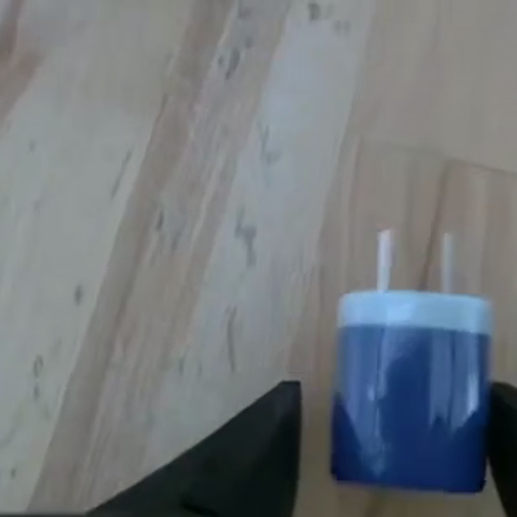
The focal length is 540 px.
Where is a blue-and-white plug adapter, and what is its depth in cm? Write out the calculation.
Position in the image: (412, 391)
Opposite edges: (338, 356), (489, 366)
Span in pixels = √((489 − 338)² + (366 − 356)²) = 151 px
Physical span ≈ 2.7 cm
Depth = focal length × physical span ÷ span in pixels = 540 × 2.7 ÷ 151 = 9.7 cm
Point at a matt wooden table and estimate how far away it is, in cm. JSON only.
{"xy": [52, 252], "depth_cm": 12.4}
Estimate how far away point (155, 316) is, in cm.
12.2
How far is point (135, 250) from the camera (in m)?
0.125
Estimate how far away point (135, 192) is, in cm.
12.8
